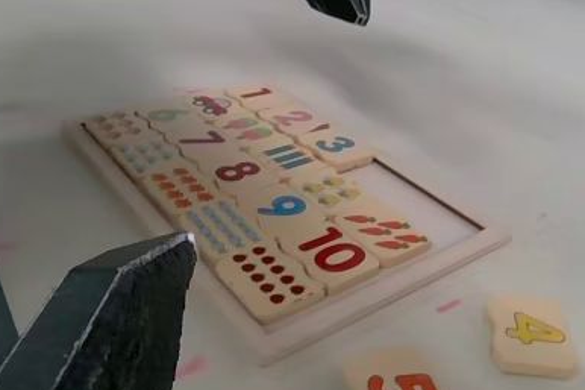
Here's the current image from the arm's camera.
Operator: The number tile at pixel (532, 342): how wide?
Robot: Around 0.028 metres across.
